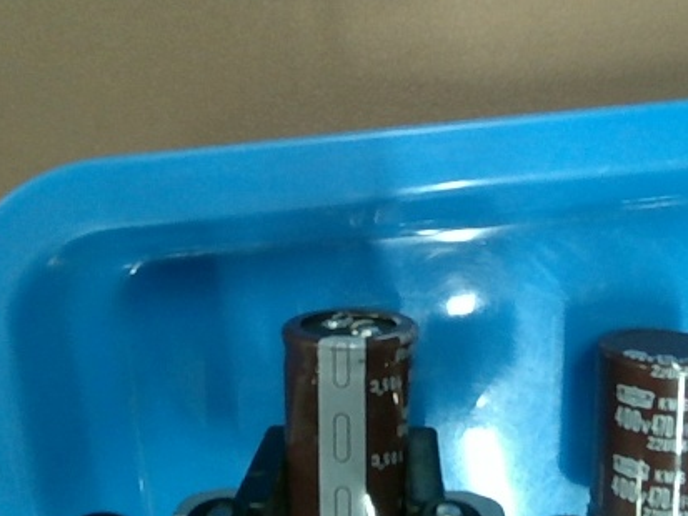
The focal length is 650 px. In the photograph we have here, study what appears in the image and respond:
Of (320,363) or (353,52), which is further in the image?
(353,52)

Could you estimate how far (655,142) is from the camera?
0.400ft

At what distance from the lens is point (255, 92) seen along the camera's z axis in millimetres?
153

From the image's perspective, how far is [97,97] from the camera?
0.15m

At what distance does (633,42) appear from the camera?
15.0cm

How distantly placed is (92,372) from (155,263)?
1.11 inches

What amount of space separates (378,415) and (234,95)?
8.1 centimetres

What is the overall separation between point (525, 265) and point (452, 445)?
49 mm

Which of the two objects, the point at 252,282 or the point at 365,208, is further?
the point at 252,282

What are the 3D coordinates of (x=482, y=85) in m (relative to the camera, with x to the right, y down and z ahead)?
(0.033, -0.041, 0.152)

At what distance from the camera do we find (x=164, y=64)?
6.01 inches

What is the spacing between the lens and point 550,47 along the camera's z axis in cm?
15.0

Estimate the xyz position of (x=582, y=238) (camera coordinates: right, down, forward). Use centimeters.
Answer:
(5.9, -0.5, 15.5)

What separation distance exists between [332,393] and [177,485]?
0.197 ft

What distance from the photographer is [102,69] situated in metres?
0.15

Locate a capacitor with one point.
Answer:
[347, 460]

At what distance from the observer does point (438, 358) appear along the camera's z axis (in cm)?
16.0
